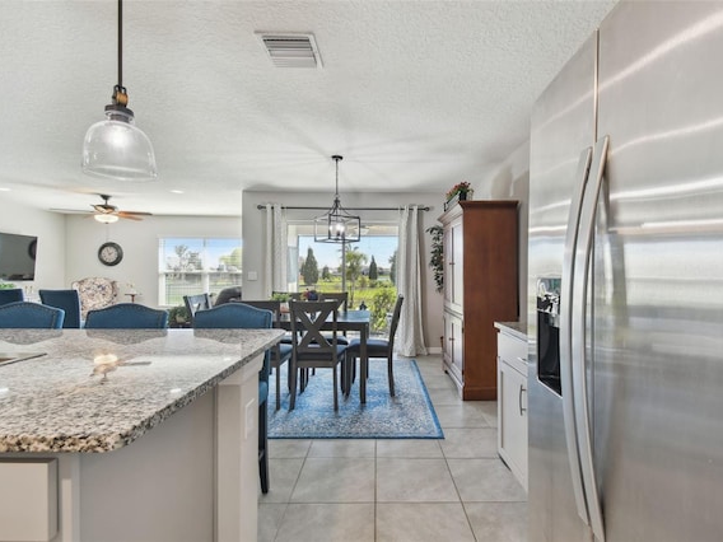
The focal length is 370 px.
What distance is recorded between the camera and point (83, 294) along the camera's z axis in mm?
7756

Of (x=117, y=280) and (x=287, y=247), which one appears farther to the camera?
(x=117, y=280)

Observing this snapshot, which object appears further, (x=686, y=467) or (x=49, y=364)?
(x=49, y=364)

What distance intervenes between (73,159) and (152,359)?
4208mm

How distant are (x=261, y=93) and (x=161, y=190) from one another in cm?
397

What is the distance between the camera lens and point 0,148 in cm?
393

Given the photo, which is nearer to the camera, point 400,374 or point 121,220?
point 400,374

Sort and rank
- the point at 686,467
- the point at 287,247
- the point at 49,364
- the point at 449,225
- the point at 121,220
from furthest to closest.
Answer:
the point at 121,220 → the point at 287,247 → the point at 449,225 → the point at 49,364 → the point at 686,467

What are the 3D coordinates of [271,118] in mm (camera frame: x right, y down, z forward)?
(-723, -1238, 3048)

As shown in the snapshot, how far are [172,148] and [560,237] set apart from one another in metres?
3.90

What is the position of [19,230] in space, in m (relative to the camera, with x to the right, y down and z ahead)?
(-6.15, -0.72, 6.99)

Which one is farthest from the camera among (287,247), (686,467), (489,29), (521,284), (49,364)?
(287,247)

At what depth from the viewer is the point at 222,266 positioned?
8384mm

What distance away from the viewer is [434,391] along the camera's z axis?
383cm

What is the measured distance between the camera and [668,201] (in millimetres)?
657

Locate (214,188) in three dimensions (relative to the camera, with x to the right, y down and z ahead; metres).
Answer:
(-2.18, -1.23, 5.64)

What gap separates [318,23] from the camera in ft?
6.10

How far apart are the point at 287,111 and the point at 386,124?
2.65 feet

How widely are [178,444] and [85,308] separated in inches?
320

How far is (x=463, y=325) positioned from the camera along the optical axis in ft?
11.7

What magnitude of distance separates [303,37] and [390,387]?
302 centimetres

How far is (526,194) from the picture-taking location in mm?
3483

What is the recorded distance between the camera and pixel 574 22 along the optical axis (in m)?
1.79
